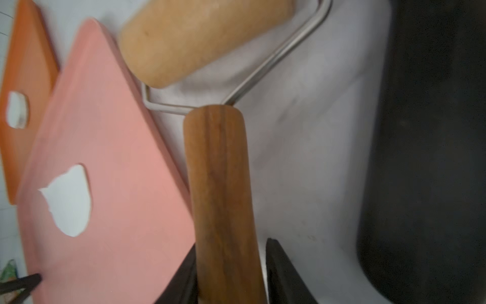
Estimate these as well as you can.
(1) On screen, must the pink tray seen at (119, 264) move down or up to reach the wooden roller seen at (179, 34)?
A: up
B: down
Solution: A: up
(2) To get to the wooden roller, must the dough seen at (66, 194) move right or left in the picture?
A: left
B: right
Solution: B: right
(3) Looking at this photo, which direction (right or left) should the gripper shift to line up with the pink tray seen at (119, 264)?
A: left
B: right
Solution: A: left
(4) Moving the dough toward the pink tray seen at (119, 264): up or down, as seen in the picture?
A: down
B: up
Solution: A: down
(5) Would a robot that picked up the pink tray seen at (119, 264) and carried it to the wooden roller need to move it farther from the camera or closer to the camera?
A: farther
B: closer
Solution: B: closer
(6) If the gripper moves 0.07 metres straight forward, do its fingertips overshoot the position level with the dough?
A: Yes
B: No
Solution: B: No
